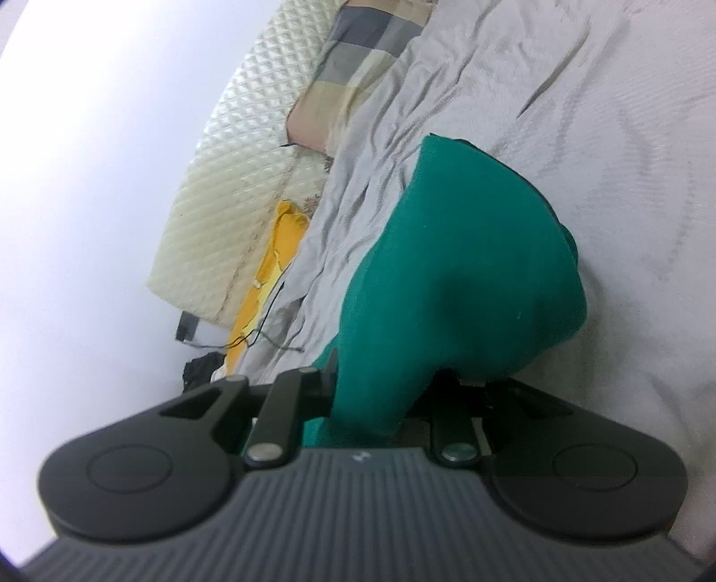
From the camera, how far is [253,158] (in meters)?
1.160

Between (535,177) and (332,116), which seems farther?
(332,116)

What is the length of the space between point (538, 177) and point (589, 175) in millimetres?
61

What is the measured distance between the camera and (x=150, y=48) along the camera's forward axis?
936 mm

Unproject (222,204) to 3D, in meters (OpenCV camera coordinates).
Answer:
(-0.556, -0.288, 1.202)

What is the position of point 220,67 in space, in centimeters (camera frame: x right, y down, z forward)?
(-57.7, -85.1, 105.6)

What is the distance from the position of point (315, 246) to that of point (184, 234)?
29.19 inches

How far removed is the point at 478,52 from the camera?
50.0 cm

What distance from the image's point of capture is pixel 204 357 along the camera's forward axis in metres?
1.512

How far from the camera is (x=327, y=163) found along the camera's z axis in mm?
1209

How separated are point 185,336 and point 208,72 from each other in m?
1.232

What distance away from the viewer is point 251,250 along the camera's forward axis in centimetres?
128.1

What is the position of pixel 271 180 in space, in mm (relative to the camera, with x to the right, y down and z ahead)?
(-353, -373, 1203)

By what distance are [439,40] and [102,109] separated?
1.393 m

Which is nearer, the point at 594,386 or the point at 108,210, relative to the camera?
the point at 594,386

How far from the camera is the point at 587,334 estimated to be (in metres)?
0.169

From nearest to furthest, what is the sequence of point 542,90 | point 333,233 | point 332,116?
point 542,90
point 333,233
point 332,116

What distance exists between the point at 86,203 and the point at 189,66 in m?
0.784

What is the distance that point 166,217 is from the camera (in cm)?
123.6

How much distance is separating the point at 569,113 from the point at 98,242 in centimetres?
173.1

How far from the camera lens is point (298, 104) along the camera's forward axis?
3.362 ft

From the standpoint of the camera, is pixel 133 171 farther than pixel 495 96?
Yes

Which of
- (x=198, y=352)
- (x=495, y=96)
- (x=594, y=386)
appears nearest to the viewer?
(x=594, y=386)
